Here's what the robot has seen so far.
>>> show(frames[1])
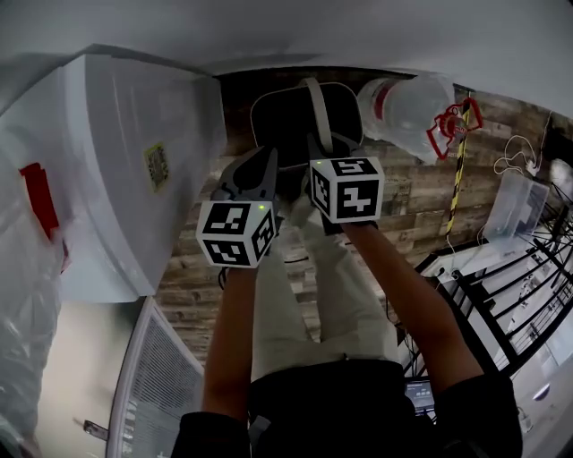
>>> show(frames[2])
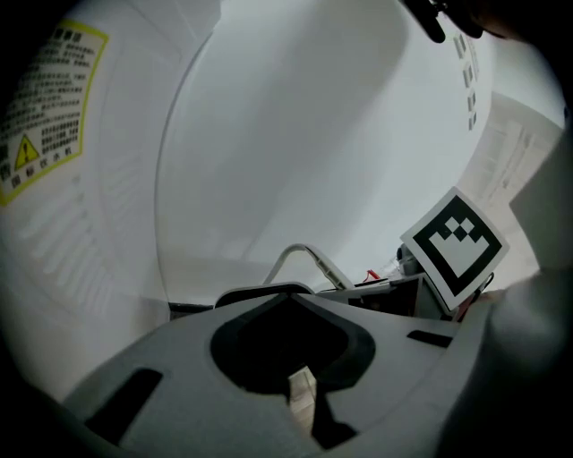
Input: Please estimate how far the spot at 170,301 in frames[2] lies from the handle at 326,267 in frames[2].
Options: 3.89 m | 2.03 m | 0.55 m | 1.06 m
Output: 0.55 m
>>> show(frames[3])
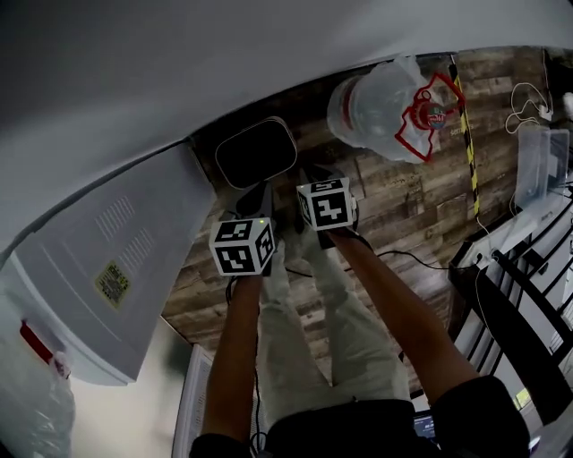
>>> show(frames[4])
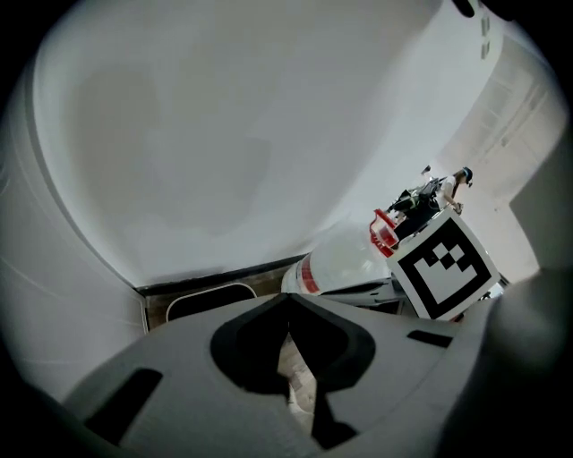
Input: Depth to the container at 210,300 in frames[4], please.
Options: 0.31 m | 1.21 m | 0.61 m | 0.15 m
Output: 0.31 m
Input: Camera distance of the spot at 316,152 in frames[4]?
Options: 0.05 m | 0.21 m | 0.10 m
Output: 0.21 m
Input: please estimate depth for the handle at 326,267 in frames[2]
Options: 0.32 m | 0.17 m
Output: 0.17 m
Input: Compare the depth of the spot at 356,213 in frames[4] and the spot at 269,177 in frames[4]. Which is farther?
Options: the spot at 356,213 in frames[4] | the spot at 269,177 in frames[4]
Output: the spot at 356,213 in frames[4]
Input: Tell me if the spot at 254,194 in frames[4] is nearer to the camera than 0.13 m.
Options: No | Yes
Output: No
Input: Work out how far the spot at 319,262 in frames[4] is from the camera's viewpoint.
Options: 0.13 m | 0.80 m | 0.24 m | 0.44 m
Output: 0.44 m
